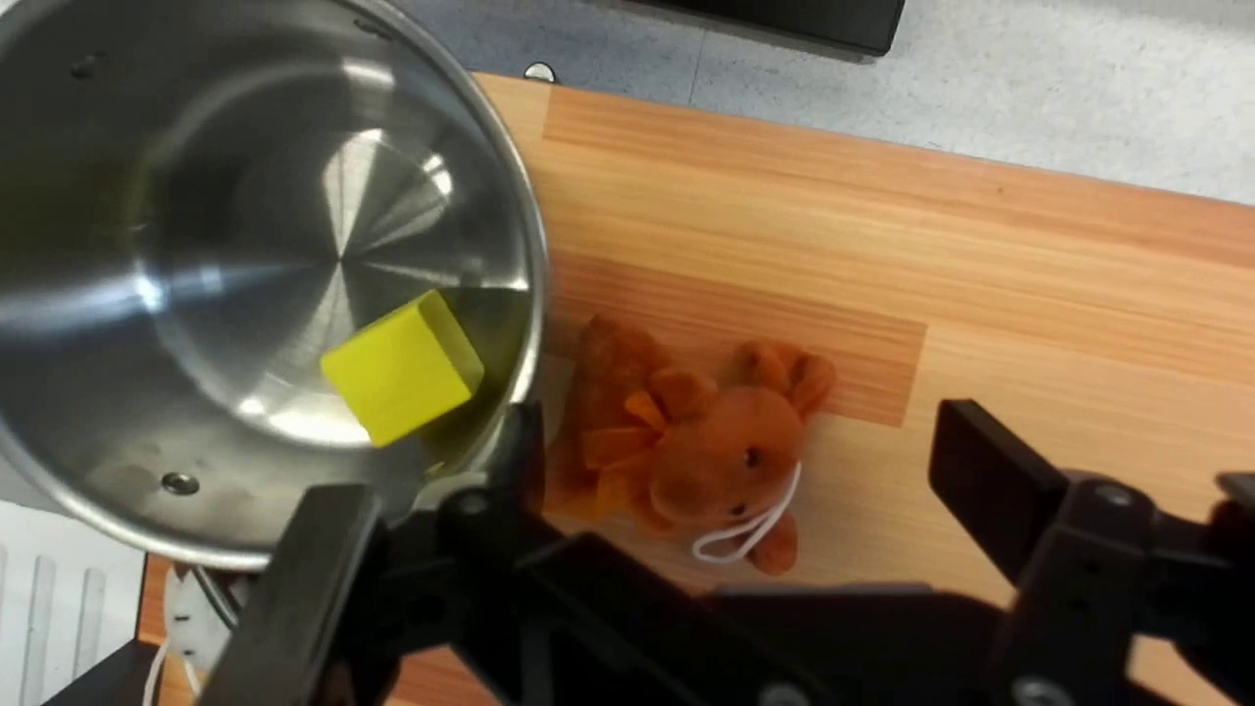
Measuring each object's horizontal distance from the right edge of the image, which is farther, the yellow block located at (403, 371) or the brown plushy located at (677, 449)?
the yellow block
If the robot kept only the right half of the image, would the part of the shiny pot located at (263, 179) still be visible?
no
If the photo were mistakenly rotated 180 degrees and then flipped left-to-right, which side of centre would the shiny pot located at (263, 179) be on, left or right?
left
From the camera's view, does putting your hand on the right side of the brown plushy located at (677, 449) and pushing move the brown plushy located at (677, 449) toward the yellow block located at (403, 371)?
yes
